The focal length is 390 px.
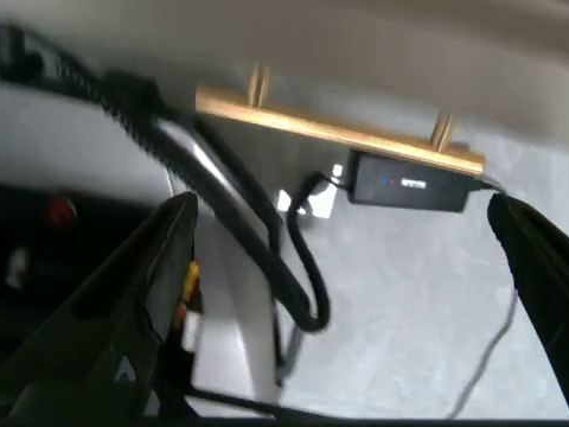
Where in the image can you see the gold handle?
(334, 128)

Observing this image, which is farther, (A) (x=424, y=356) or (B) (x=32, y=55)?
(A) (x=424, y=356)

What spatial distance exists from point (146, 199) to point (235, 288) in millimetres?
145

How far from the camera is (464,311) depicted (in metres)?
0.806

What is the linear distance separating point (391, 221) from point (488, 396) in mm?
601

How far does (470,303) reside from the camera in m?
0.796

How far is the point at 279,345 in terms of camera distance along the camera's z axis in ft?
1.803

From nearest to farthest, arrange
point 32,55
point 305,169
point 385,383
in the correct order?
point 32,55 → point 305,169 → point 385,383

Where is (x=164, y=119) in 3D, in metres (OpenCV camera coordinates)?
(-0.111, -0.088, 0.370)

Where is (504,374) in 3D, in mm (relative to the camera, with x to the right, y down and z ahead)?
(538, 394, 896)

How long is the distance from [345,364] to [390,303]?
20.0 centimetres

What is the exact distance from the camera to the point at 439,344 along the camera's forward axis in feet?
2.800

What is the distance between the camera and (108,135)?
37.5 centimetres

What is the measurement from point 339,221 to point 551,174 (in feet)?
1.303

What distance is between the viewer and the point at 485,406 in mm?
955

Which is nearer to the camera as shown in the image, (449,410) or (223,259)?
(223,259)

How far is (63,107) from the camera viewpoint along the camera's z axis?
1.203 feet

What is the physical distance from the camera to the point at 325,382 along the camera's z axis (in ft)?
3.009
